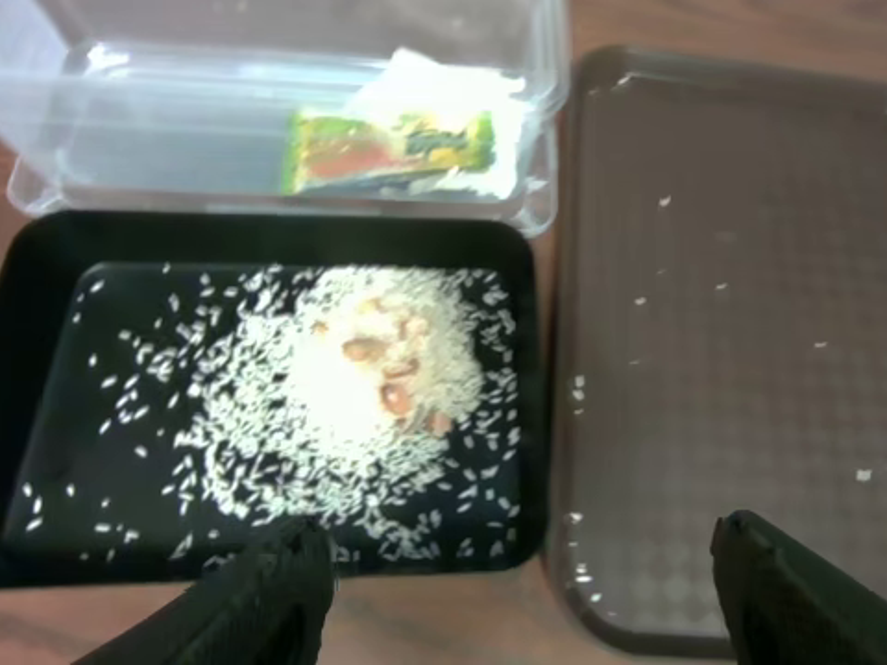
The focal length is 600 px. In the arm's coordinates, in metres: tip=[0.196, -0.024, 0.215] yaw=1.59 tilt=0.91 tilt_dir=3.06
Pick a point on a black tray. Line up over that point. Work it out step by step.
Black tray: at (30, 407)
Going straight down, the gripper lands at: (459, 596)
Offset right in the image ≈ -0.221 m
Offset up in the image ≈ 0.085 m
Image right, in the arm's axes = (cos(yaw), sin(yaw)) = (cos(1.59), sin(1.59)) = (-0.019, 1.000)
Image up, in the arm's axes = (-sin(yaw), cos(yaw)) = (-1.000, -0.019)
Move = offset right × image right + offset up × image up = -0.221 × (-0.019, 1.000) + 0.085 × (-1.000, -0.019) = (-0.081, -0.223) m
New position = tip + move = (0.196, -0.024) + (-0.081, -0.223) = (0.115, -0.247) m
Length of the move = √((-0.081)² + (-0.223)²) = 0.237 m
Lined up before moving (within 0.02 m)? 0.237 ≥ 0.02, so no
